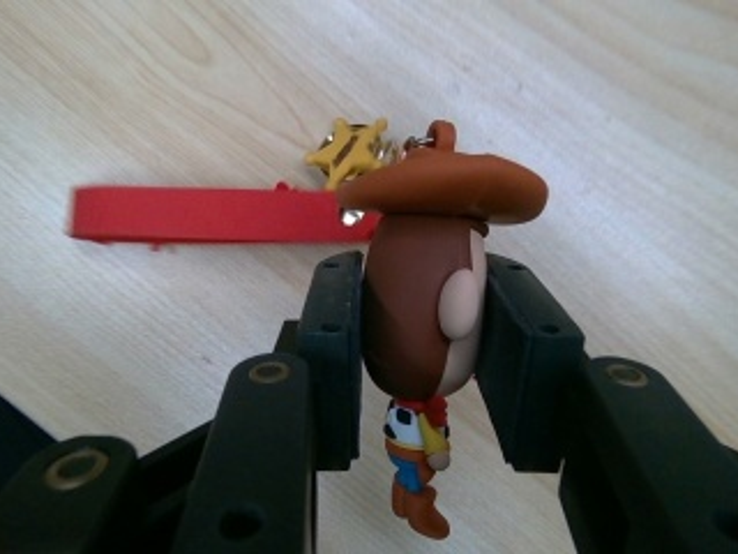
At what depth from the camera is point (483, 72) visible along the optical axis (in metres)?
0.174

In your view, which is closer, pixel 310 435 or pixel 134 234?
pixel 310 435

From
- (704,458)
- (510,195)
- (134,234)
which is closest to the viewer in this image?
(704,458)

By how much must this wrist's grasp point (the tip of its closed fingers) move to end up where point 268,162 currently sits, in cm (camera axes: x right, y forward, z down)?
(-4.5, 6.1, -4.8)

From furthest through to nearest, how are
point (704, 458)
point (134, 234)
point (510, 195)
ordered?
point (134, 234) → point (510, 195) → point (704, 458)

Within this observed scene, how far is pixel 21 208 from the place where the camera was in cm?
17.2

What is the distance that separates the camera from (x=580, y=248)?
0.173 m

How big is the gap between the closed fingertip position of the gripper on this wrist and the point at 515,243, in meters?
0.076

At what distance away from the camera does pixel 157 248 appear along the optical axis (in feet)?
0.565

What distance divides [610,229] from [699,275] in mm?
36

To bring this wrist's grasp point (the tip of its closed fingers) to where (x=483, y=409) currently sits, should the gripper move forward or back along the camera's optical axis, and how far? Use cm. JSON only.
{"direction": "forward", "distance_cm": 5.9}

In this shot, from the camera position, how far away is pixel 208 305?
0.172m

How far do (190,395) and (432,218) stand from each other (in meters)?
0.117

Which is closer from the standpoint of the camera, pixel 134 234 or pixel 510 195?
pixel 510 195

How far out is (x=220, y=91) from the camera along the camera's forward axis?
174 millimetres

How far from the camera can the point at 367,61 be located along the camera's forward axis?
0.174 m

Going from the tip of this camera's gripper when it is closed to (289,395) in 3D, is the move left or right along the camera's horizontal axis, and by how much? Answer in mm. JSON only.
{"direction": "left", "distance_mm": 22}

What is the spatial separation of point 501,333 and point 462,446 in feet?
0.319

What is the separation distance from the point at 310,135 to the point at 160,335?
86mm

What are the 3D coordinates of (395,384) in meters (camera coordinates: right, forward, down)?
(0.005, 0.093, 0.020)

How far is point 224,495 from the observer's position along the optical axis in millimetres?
53

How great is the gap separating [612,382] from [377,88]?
0.134m

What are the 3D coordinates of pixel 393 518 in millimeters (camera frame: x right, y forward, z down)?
(8, 172, 83)

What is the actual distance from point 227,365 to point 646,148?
16.5 centimetres

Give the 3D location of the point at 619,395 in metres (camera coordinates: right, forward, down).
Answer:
(0.035, 0.069, 0.016)

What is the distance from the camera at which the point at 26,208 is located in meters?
0.172
